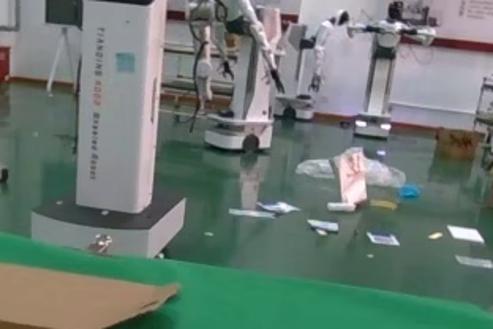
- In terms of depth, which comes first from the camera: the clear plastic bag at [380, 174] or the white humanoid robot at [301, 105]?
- The clear plastic bag.
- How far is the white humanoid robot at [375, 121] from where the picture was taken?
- Approximately 6893 mm.
